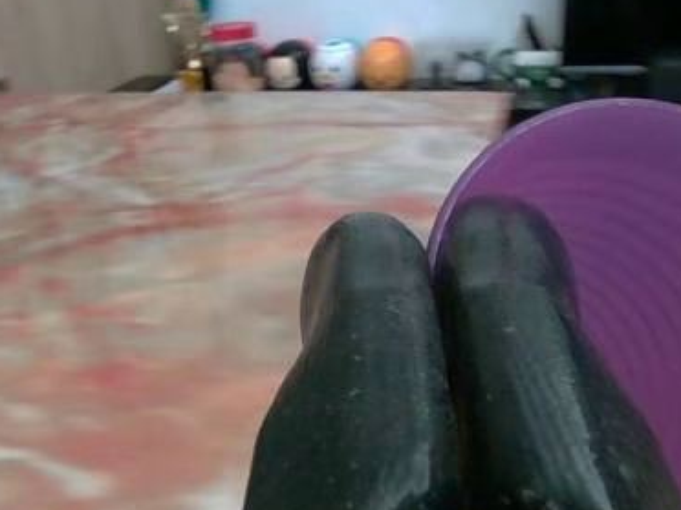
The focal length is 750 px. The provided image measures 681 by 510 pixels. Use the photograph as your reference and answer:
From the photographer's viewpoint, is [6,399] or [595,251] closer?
[595,251]

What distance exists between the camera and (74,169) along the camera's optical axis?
0.716 m

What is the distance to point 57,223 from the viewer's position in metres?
0.586

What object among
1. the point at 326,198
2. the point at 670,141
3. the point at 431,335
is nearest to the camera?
the point at 431,335

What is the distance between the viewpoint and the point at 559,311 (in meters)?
0.074

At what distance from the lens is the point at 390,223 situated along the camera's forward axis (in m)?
0.097

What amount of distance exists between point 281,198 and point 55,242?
172 millimetres

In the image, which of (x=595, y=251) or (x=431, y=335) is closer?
(x=431, y=335)

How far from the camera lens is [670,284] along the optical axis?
13.1cm

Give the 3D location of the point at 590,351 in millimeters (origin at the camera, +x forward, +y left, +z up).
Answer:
(70, -23, -9)

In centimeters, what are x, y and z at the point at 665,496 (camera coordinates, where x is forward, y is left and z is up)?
(6.0, -2.6, -2.0)

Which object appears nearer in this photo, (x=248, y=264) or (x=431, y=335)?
(x=431, y=335)

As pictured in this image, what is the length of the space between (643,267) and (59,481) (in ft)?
0.897

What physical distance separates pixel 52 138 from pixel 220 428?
594mm

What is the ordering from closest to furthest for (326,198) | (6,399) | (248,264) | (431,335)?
1. (431,335)
2. (6,399)
3. (248,264)
4. (326,198)

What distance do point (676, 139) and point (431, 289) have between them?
0.190 ft

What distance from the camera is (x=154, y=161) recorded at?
0.722 m

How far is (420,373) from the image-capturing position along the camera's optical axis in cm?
6.6

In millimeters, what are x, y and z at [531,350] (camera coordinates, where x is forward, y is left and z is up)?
(67, -17, -9)

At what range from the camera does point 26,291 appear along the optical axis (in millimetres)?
484

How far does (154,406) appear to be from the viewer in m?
0.364

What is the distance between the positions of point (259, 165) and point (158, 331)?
294 mm

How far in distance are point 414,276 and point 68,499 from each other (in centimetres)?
27.6
